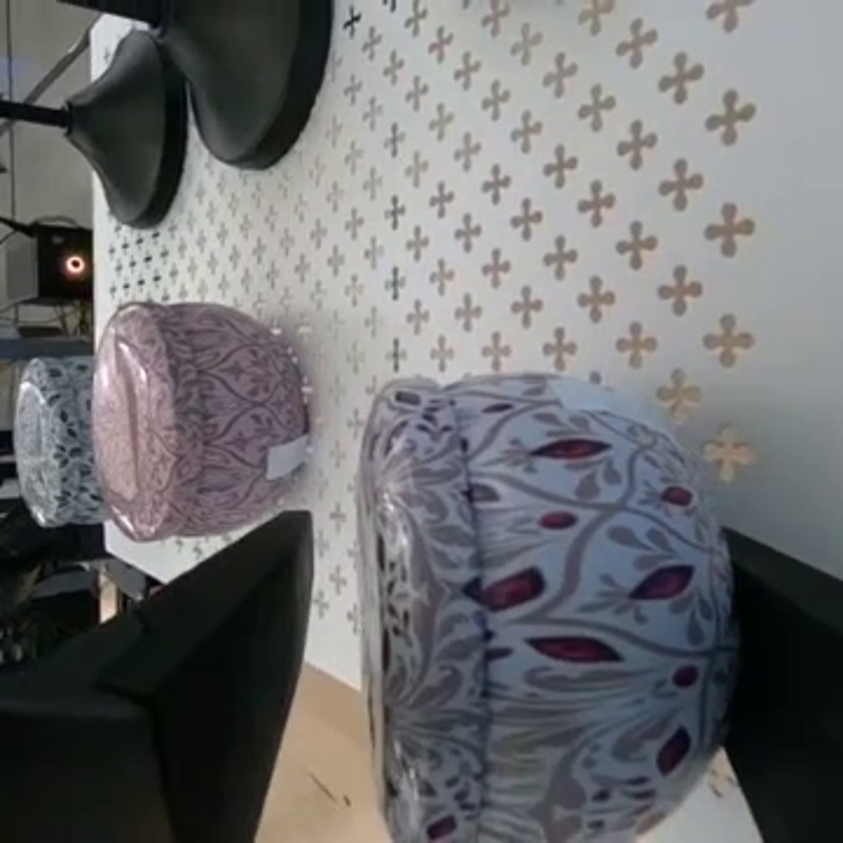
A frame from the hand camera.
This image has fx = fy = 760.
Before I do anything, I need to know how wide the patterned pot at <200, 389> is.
5.7 centimeters

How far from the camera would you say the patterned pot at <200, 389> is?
17.5 centimeters

